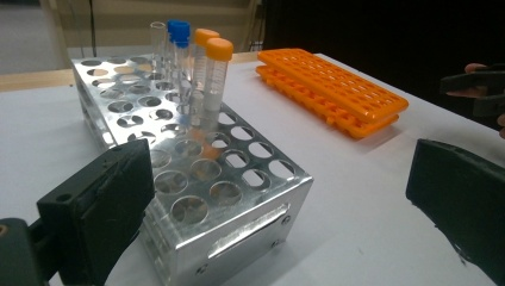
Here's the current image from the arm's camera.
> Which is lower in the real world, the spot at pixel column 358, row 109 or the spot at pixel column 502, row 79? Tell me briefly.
The spot at pixel column 358, row 109 is lower.
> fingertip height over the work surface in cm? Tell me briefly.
The drop is 12.5 cm.
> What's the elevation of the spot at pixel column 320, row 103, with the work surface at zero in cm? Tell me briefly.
It's 1.8 cm up.
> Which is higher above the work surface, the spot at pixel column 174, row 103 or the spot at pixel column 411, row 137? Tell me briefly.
It's the spot at pixel column 174, row 103.
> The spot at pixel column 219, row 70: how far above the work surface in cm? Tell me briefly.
Its height is 11.1 cm.
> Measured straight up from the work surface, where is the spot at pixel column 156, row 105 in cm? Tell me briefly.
It's 7.4 cm up.
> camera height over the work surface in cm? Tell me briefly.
The camera is at 19.0 cm.
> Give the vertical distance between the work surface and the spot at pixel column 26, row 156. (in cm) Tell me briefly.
Its height is 0.0 cm.
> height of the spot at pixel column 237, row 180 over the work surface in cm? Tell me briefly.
It's 7.4 cm up.
